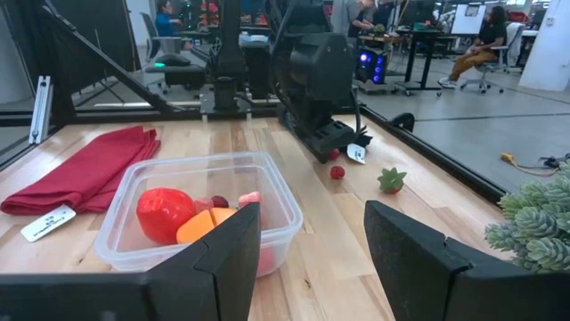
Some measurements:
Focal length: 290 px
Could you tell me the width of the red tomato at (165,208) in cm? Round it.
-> 5 centimetres
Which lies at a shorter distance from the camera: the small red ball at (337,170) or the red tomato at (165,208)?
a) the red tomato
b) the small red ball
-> a
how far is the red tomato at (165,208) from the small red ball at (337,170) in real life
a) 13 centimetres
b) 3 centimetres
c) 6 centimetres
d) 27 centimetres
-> d
